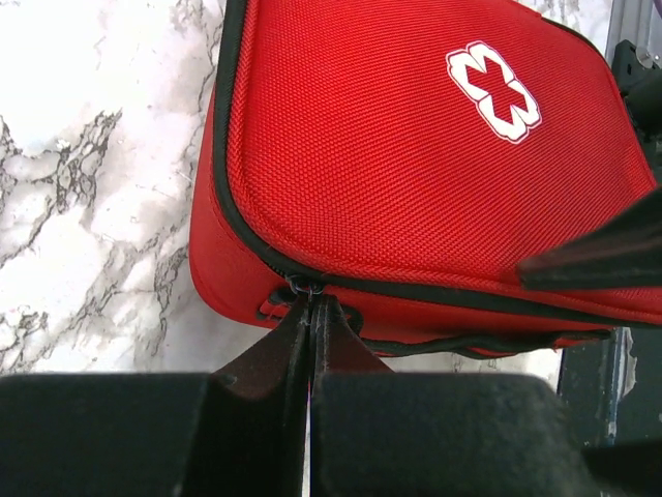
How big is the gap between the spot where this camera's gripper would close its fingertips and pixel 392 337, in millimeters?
68

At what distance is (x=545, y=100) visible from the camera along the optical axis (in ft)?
0.68

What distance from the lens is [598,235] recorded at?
0.13 m

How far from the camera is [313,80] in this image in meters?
0.15

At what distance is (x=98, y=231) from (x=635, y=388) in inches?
17.46

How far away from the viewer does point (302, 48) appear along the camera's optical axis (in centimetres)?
15.0

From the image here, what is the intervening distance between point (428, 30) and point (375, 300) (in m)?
0.13

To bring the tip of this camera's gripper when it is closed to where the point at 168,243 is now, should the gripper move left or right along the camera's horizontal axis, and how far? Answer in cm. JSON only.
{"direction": "left", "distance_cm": 9.0}

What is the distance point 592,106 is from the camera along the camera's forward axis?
22.7cm

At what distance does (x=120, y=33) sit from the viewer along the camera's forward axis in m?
0.25

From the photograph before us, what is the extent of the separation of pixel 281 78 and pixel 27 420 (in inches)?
5.22

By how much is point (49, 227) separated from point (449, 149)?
0.679ft

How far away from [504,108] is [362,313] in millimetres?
119

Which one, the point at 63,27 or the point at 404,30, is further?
the point at 63,27

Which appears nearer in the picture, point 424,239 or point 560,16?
point 424,239

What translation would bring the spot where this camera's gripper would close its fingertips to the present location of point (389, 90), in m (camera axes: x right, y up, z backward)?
(0.029, 0.083, -0.010)

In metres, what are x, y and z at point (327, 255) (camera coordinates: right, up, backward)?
(-0.002, 0.000, -0.123)

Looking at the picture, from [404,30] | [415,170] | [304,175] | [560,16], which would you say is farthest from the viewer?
[560,16]

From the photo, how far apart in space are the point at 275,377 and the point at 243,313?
0.407 ft

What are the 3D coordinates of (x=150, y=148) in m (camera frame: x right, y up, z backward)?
(-0.111, 0.064, -0.244)

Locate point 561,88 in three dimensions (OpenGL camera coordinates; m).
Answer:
(0.124, 0.090, -0.219)

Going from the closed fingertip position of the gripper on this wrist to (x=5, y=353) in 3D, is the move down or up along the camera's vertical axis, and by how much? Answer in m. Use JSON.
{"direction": "down", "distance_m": 0.030}

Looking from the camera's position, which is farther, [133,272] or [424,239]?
[133,272]

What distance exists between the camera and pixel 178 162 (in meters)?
0.25

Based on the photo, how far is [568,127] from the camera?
208mm

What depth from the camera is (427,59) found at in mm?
178

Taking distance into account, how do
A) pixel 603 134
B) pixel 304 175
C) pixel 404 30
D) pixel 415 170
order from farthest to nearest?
pixel 603 134 > pixel 404 30 > pixel 415 170 > pixel 304 175
